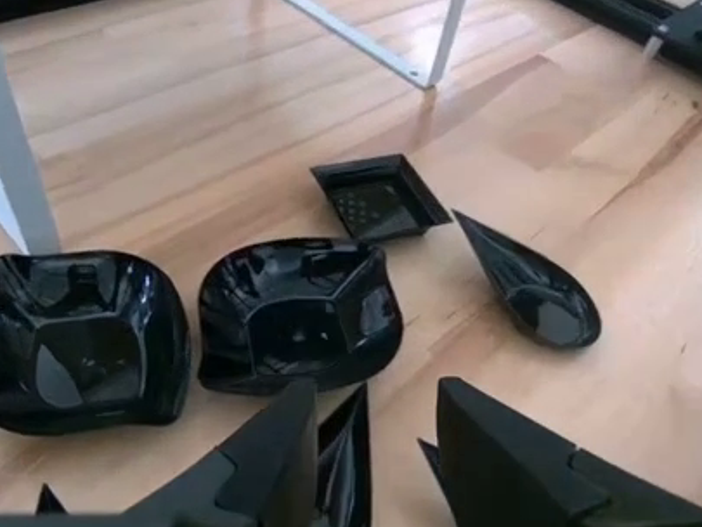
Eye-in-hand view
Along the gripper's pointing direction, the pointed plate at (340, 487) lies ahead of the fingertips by 3 in.
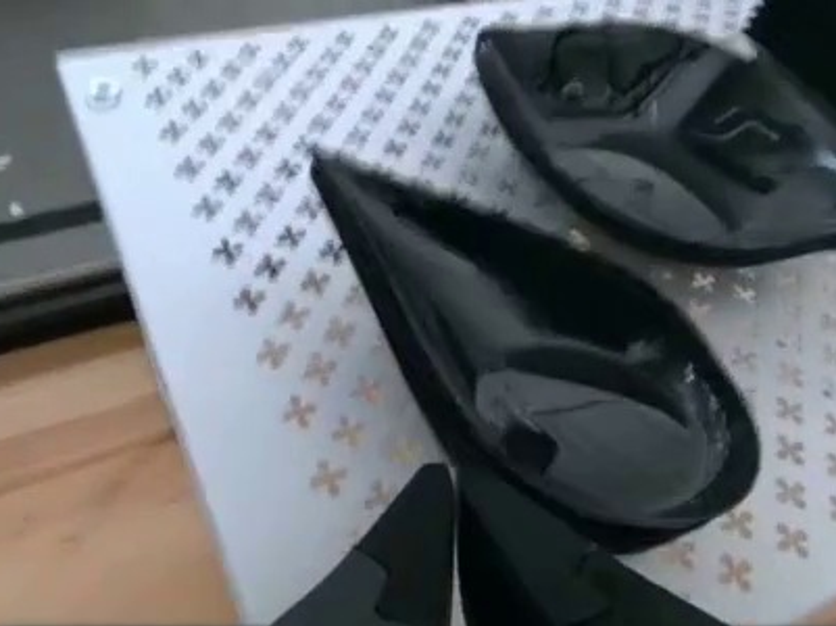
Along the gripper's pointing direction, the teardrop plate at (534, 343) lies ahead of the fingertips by 1 in.
